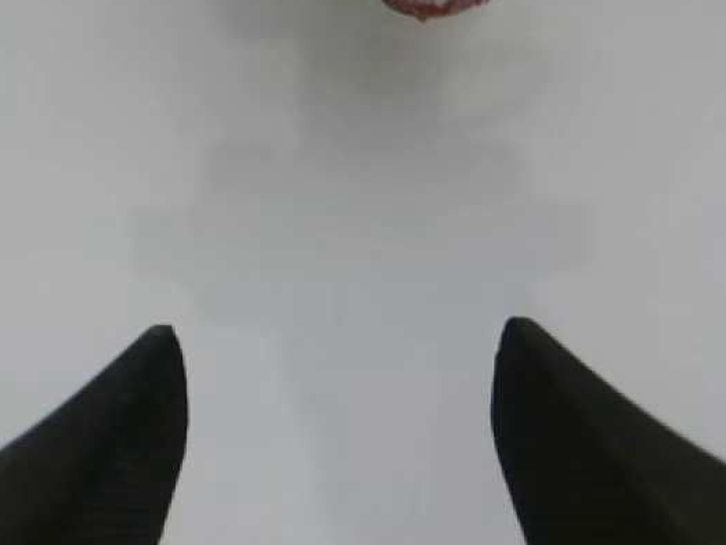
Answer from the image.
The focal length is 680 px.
Question: In this picture, how far from the camera is the surface at (494, 24)? Answer in cm. Number only.
Answer: 21.6

Question: What's the depth to the surface at (661, 101)? Answer in cm. Number only.
Answer: 21.9

Question: How far would I have to move to get from the surface at (510, 168) to the surface at (187, 242) in a straight line? Answer in cm. Number only.
Answer: 10.6

Question: How much distance lies between the surface at (234, 537) and the surface at (661, 101), point to point? Answer in cm. Number only.
Answer: 19.4

